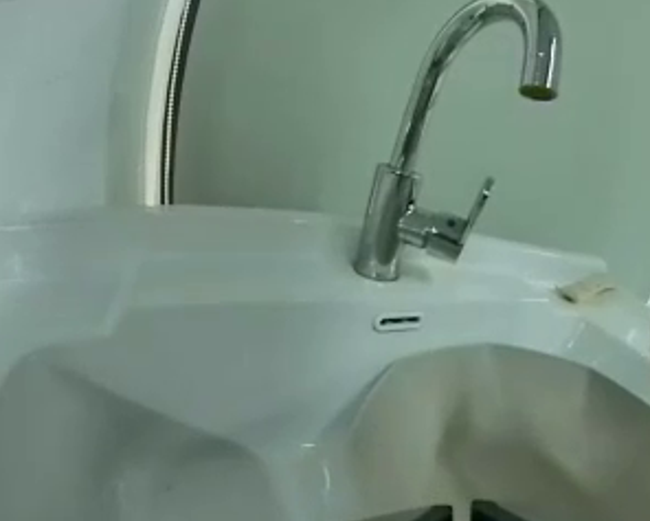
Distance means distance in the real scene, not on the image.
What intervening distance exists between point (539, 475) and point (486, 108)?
1.847ft

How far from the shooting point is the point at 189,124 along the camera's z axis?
1.469 ft

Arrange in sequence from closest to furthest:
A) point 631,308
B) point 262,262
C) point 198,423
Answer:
point 198,423 → point 262,262 → point 631,308

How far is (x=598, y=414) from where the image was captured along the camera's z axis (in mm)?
239

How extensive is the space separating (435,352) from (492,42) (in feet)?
1.674

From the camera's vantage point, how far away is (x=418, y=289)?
0.328m

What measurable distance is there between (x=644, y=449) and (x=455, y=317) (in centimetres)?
24.0

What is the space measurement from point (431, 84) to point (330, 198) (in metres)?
0.265

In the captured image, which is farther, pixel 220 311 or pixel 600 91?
pixel 600 91

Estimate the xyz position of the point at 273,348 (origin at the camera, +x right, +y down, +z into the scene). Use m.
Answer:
(-0.043, 0.068, 0.274)

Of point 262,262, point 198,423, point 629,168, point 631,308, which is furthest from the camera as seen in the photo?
point 629,168

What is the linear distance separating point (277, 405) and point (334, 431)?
6.3 cm

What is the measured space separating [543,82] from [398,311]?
217 mm

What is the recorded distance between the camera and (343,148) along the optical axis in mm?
500

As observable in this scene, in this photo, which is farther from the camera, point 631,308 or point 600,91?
point 600,91

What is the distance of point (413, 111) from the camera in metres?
0.284

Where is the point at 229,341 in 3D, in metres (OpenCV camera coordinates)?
(-0.075, 0.059, 0.264)

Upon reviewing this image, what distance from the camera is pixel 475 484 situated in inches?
9.57

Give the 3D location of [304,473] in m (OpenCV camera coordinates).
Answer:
(-0.030, 0.179, 0.261)

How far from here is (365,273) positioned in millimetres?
338

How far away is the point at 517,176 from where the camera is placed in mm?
573

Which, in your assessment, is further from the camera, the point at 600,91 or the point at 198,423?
the point at 600,91

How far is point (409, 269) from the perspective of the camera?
0.371 m
